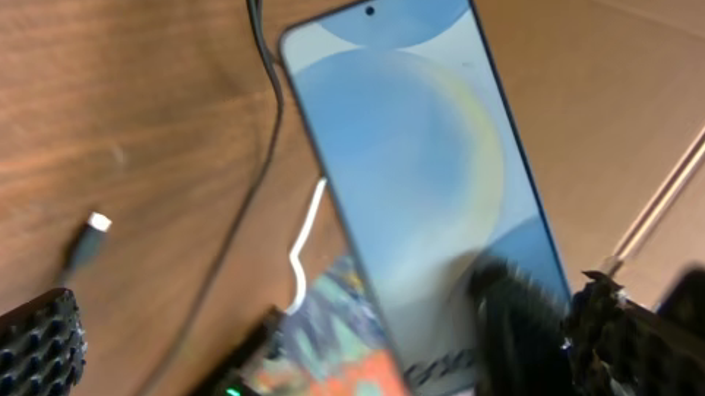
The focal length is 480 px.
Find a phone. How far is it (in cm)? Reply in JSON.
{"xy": [392, 76], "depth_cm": 17.6}
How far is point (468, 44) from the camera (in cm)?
17.7
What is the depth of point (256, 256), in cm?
51.3
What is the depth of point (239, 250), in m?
0.46
